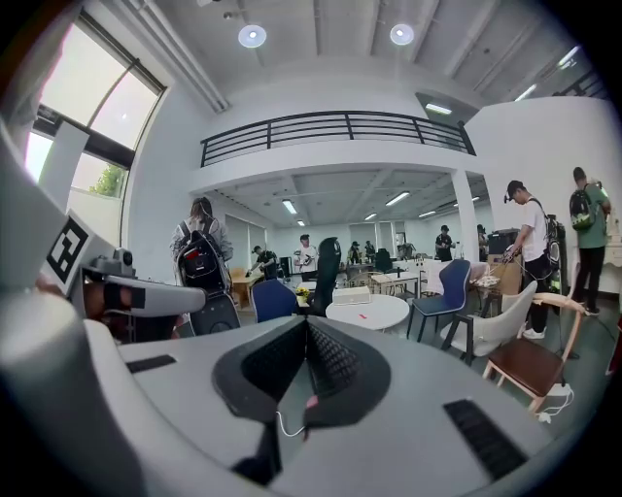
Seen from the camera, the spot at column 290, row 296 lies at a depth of 1.22 m.
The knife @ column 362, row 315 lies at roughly 0.73 m from the camera.
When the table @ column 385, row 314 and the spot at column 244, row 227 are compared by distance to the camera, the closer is the table @ column 385, row 314.
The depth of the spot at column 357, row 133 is 2.26 m.
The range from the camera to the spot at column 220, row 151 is 2.45 m.
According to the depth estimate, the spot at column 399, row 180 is 3.16 m from the camera.
